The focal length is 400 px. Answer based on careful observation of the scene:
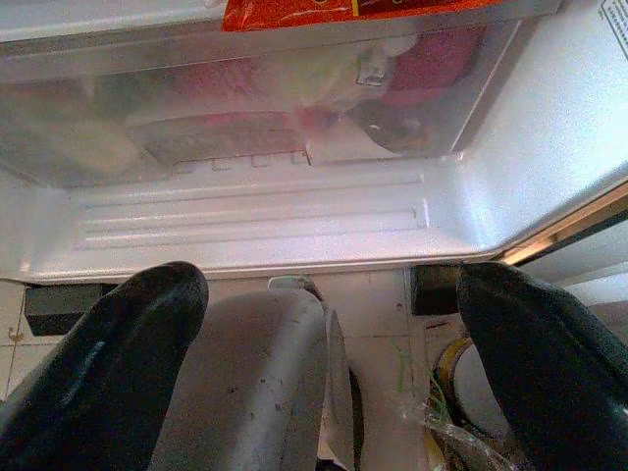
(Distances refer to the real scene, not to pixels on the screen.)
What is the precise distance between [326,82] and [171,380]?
1.037ft

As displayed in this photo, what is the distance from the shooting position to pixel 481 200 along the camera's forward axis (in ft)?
1.497

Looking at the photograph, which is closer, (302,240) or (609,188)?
(609,188)

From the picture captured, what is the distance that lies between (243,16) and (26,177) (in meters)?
0.451

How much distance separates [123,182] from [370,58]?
390mm

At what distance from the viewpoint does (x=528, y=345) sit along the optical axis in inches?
2.86

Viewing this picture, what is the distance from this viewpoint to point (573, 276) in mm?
339

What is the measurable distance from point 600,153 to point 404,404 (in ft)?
1.271

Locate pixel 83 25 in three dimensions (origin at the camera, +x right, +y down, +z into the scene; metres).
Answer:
(-0.150, -0.137, 0.266)

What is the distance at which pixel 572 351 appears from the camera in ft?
0.207

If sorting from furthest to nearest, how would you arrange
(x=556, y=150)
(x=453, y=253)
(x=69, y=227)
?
(x=69, y=227) > (x=453, y=253) > (x=556, y=150)

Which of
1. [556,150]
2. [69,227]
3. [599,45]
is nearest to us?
[599,45]

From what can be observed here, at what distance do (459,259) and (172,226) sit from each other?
364 millimetres

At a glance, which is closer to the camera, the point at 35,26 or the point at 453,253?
the point at 35,26

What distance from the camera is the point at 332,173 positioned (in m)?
0.503

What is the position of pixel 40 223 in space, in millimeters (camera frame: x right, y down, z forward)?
(-364, -11, 542)

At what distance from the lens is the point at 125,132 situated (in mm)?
448

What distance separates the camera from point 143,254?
526 millimetres

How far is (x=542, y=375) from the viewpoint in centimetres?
6.9

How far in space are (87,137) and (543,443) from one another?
0.506 metres

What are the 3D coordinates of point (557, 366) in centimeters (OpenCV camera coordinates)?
(4.1, 2.2, 6.5)

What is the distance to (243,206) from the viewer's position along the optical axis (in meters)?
0.513

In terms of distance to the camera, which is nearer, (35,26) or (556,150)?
(35,26)
